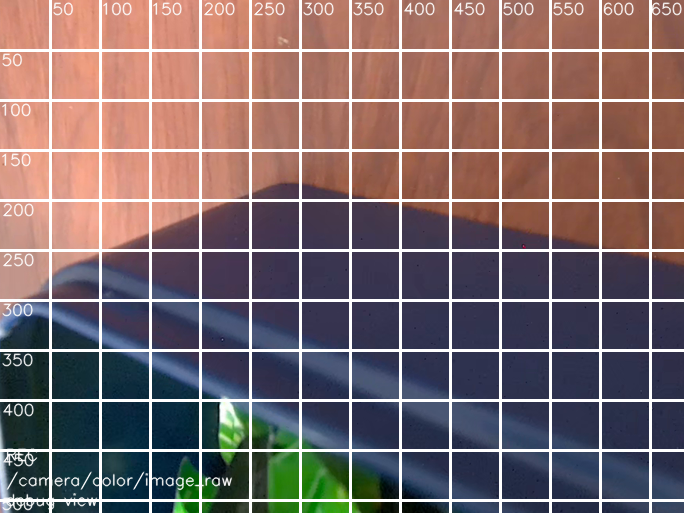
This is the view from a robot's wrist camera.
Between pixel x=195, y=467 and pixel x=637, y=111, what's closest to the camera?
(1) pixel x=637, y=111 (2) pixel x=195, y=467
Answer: 1
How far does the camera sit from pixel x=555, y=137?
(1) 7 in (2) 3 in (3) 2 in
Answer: 2
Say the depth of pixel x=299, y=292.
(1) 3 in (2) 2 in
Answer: 1
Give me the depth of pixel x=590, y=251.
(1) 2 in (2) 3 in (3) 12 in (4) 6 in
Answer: 2
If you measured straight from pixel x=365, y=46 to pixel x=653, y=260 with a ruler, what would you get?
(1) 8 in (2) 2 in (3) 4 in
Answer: 2
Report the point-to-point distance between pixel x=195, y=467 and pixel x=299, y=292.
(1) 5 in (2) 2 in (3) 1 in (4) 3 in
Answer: 4
